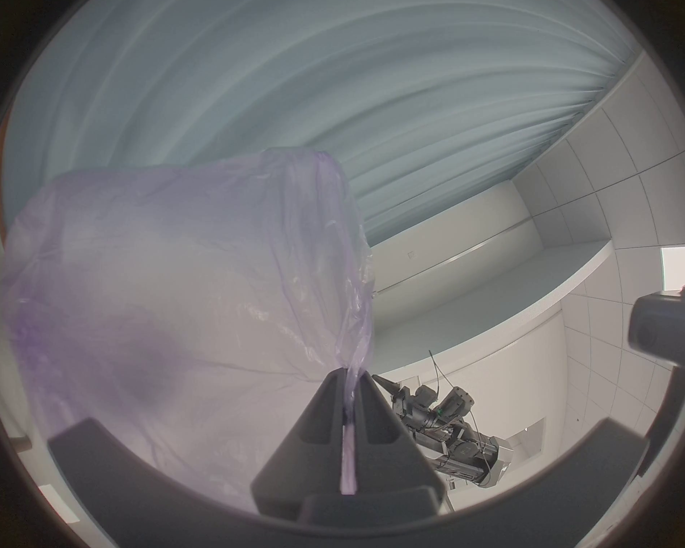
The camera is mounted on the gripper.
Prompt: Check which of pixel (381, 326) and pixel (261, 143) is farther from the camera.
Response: pixel (381, 326)

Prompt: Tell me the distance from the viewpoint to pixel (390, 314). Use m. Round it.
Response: 2.3 metres

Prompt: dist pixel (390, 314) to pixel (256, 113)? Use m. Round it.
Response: 2.3 metres

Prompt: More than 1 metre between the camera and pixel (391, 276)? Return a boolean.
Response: true

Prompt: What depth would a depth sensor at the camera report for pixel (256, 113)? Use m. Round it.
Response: 0.3 metres

